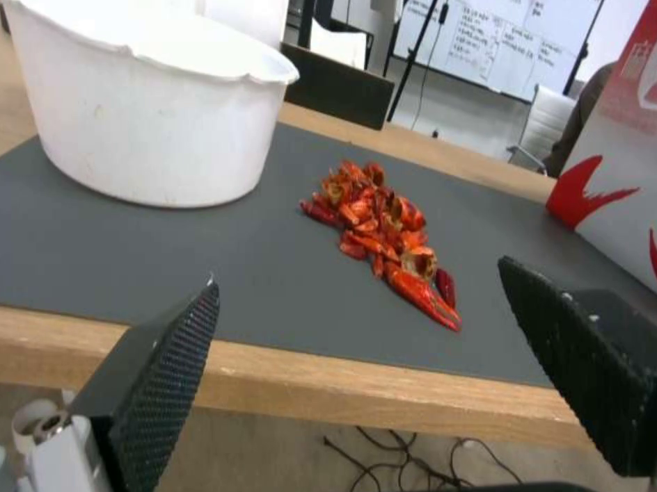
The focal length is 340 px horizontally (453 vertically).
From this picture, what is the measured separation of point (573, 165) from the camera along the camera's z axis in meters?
0.58

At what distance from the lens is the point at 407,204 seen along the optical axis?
0.36m

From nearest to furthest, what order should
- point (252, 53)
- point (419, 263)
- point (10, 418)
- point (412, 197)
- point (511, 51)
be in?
point (419, 263) → point (252, 53) → point (412, 197) → point (10, 418) → point (511, 51)

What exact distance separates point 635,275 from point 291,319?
541 millimetres

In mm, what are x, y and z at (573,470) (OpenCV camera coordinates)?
(916, 631, 1253)

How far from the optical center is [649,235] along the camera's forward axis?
470 mm

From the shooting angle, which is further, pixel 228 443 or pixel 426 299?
pixel 228 443

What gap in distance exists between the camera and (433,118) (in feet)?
9.49

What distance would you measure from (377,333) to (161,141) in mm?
183

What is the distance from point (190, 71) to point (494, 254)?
0.35 m

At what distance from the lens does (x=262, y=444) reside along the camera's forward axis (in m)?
1.00

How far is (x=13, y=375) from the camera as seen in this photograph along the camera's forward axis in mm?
165

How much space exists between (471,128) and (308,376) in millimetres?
3158

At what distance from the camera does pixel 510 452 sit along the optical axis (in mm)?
1237

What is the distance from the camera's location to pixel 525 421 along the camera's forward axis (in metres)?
0.22

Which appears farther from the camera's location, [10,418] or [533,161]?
[533,161]

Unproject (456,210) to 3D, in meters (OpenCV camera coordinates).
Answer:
(0.182, -0.038, 0.481)

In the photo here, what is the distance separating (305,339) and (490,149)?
10.770ft

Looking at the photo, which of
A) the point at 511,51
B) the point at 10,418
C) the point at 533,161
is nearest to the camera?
the point at 10,418

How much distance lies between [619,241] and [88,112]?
26.25 inches

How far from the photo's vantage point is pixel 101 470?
6.5 centimetres

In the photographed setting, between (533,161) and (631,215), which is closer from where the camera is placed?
(631,215)

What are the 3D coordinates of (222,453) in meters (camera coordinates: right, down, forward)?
(-0.299, 0.439, 0.943)
